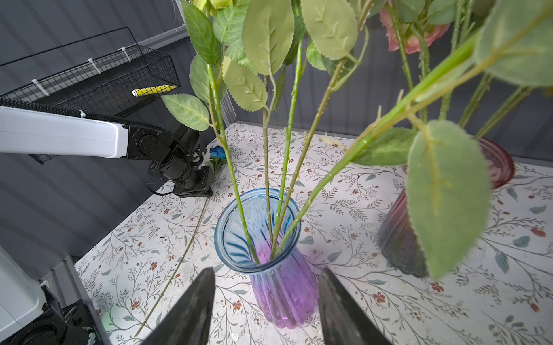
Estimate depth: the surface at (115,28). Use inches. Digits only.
21.8

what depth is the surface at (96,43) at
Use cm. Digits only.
52.1

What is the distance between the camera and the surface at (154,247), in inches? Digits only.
20.2

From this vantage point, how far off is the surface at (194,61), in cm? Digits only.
19.6

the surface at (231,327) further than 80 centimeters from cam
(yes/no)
no

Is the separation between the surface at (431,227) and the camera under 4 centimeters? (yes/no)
no

